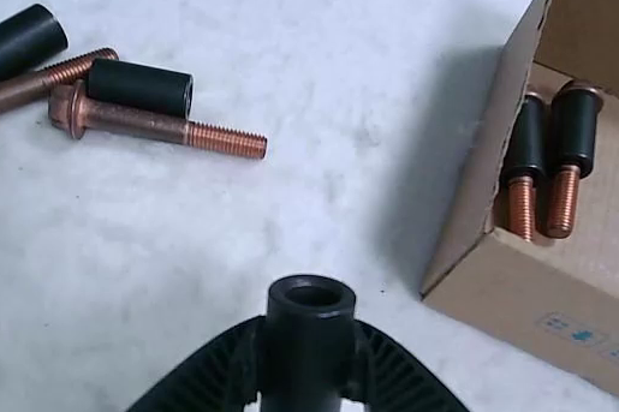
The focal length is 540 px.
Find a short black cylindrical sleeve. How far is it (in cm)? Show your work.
Position in the image: (305, 407)
Opposite edges: (262, 357), (345, 368)
Apparent size = √((345 - 262)² + (368 - 357)²) = 84 px
Actual size ≈ 1.9 cm
Depth = focal length · actual size / apparent size = 540 · 1.9 / 84 = 12.2 cm
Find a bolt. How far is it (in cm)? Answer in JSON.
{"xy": [19, 85], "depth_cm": 18.5}
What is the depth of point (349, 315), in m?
0.119
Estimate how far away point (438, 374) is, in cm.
17.7
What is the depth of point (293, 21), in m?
0.247
